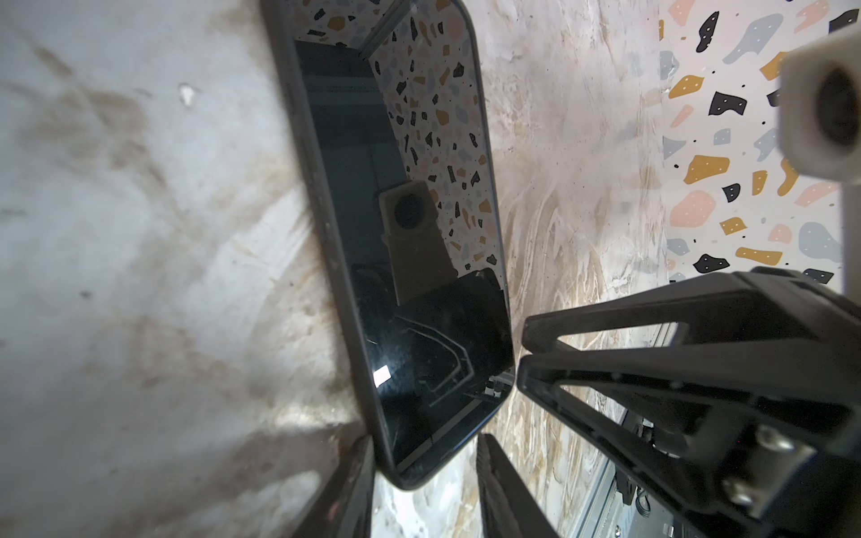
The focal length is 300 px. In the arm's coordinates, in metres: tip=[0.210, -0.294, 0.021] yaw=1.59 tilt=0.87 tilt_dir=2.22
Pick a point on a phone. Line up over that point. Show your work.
Phone: at (405, 339)
Spot straight below the gripper: (403, 447)
Gap right in the image ~ 0.003 m
Gap up in the image ~ 0.033 m
Image right, in the arm's axes = (cos(yaw), sin(yaw)) = (cos(1.59), sin(1.59)) = (-0.019, 1.000)
Image up, in the arm's axes = (-sin(yaw), cos(yaw)) = (-1.000, -0.019)
Move = gap right * image right + gap up * image up = 0.003 * (-0.019, 1.000) + 0.033 * (-1.000, -0.019) = (-0.033, 0.002) m
Target = tip + move = (0.210, -0.294) + (-0.033, 0.002) = (0.177, -0.292) m
Distance to move = sqrt((-0.033)**2 + 0.002**2) = 0.033 m
Lined up before the move (within 0.02 m)? 0.033 >= 0.02, so no
